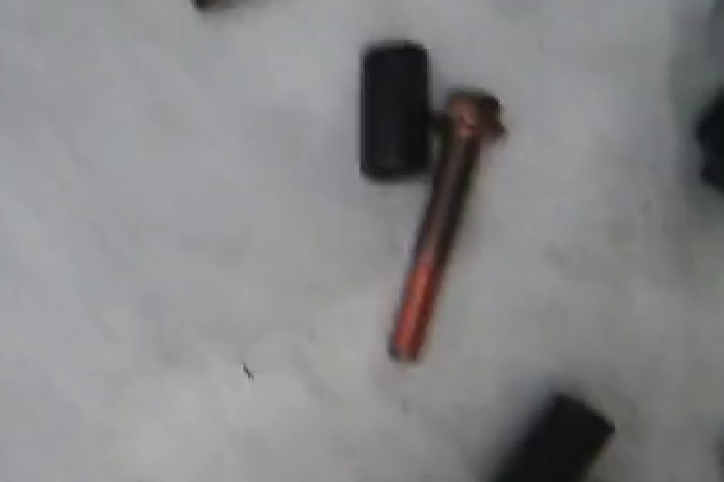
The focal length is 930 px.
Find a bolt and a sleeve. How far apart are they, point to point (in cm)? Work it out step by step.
Bolt: pixel (439, 236), depth ≈ 26.9 cm
Sleeve: pixel (397, 112), depth ≈ 27.0 cm
Difference across the image ≈ 3.8 cm
Depth difference = 27.0 - 26.9 = 0.1 cm
Straight-line distance = sqrt(difference across the image^2 + depth difference^2) = sqrt(3.8^2 + 0.1^2) = 3.8 cm
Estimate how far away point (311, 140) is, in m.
0.278
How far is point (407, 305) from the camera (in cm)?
27.2
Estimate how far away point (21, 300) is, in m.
0.271
